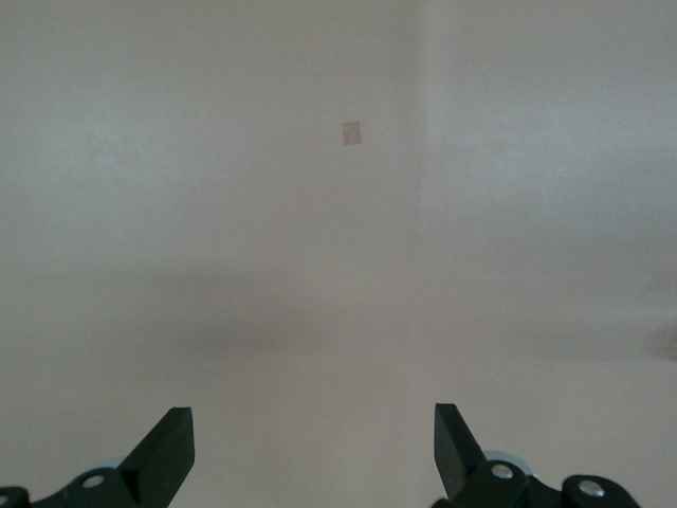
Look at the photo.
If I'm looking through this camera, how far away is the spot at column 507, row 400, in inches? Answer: 23.5 inches
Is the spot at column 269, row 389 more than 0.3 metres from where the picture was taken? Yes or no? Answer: yes
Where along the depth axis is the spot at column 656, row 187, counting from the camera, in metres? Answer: 0.545 metres
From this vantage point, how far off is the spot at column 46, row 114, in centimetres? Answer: 56.5 centimetres
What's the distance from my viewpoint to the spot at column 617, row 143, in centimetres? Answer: 53.9 centimetres
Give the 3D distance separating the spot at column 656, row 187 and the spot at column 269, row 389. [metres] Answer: 0.607 metres
